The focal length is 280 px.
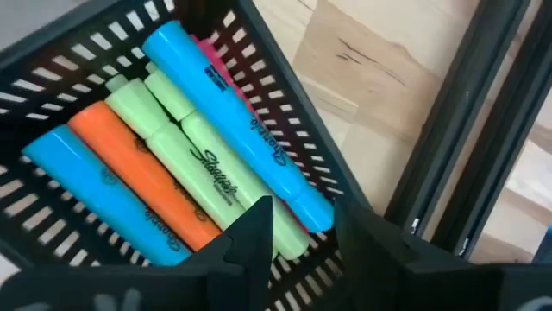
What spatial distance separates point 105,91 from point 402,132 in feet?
0.590

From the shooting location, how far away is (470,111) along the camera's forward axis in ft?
0.622

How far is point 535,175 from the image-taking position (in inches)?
9.46

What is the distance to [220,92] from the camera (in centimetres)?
12.1

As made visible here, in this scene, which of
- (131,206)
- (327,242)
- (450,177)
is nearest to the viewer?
(131,206)

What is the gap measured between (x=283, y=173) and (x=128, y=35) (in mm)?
85

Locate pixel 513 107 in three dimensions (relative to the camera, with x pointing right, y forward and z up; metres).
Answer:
(0.173, 0.203, 0.037)

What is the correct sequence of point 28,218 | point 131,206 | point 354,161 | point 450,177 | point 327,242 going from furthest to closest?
point 450,177, point 354,161, point 327,242, point 131,206, point 28,218

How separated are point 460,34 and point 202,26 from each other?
0.589 ft

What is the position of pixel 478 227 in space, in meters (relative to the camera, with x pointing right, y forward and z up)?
(0.152, 0.211, -0.053)

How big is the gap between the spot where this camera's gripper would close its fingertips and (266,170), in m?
0.032

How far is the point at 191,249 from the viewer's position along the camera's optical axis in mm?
140

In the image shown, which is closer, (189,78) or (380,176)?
(189,78)

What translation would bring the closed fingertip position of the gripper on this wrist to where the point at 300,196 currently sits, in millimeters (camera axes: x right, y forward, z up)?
(1, 31, -1)

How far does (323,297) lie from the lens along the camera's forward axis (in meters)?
0.149

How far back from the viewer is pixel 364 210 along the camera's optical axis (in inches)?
3.57

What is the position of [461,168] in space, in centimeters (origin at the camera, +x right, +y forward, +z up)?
(14.3, 21.5, -0.9)

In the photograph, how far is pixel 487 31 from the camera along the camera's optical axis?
0.608 ft

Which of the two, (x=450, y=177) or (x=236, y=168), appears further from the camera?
(x=450, y=177)

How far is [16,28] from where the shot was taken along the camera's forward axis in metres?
0.123

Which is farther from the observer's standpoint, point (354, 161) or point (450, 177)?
point (450, 177)

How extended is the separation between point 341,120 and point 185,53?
0.343 feet

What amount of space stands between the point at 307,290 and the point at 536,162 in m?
0.232

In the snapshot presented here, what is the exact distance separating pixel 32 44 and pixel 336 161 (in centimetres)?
11.2

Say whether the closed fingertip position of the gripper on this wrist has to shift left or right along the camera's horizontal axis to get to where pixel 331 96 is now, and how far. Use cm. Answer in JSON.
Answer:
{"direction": "right", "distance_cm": 2.3}

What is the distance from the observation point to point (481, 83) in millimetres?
189

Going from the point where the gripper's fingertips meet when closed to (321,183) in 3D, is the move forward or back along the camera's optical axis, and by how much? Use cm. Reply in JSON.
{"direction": "forward", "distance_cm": 3.6}
